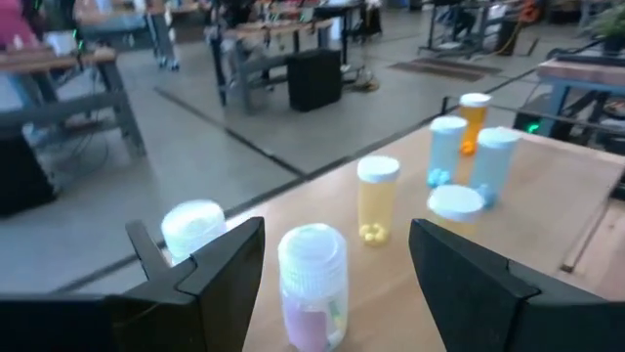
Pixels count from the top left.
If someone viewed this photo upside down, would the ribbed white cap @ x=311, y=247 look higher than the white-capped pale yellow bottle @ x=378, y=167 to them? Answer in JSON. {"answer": "yes"}
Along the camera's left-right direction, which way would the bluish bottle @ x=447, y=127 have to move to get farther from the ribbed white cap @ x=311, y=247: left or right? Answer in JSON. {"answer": "right"}
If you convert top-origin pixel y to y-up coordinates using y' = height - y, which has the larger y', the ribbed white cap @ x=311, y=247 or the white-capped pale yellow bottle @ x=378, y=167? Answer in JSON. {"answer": "the white-capped pale yellow bottle"}
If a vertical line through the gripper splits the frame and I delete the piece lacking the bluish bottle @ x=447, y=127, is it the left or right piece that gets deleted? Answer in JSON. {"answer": "left"}
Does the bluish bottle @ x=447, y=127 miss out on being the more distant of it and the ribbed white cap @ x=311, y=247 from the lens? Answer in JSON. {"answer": "no"}
